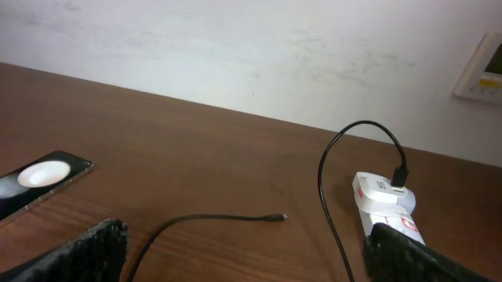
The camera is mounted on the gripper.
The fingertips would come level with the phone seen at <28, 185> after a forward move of 0.191 m.
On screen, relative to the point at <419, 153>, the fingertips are lower.
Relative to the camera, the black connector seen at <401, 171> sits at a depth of 0.329 m.
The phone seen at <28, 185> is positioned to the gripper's left.
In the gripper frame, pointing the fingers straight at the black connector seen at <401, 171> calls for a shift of 0.198 m to the right and 0.103 m down.
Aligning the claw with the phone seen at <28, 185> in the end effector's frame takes 0.278 m to the left and 0.112 m down.
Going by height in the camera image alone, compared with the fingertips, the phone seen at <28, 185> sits higher.
